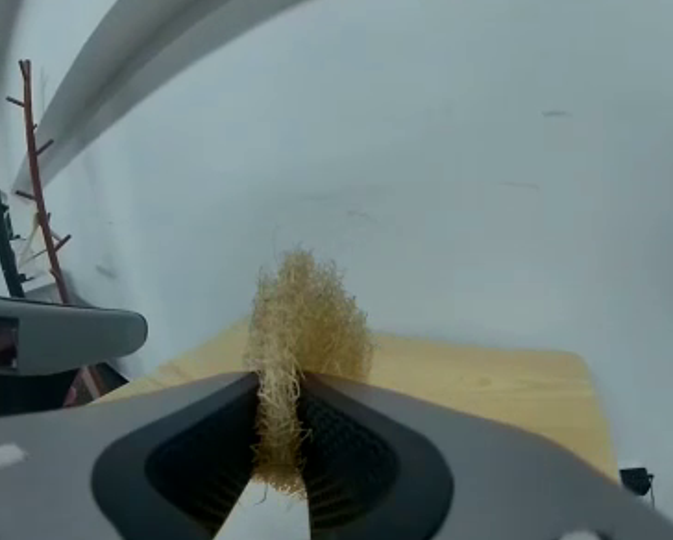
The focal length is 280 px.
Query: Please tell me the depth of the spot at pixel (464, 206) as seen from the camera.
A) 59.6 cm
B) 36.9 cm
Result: B)
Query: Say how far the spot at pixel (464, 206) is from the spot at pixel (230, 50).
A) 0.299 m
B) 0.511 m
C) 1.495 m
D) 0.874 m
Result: B)
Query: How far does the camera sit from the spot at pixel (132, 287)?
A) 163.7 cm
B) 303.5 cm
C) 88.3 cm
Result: C)
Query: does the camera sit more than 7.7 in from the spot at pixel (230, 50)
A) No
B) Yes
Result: B)
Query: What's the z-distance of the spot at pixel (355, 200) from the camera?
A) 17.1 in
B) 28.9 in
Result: A)
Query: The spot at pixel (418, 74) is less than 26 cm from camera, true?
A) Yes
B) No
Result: B)
